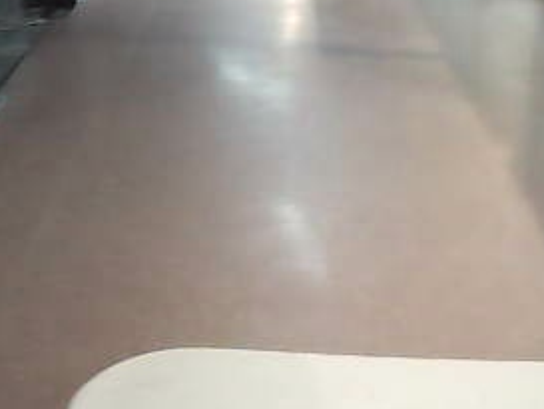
The nearer to the camera, of pixel 228,22 and pixel 541,80, is pixel 541,80.
Pixel 192,82 and pixel 461,336 are 1.90 m apart.
The depth of pixel 339,132 is 3.02 m.
Pixel 192,82 sits 3.49 m from the camera.
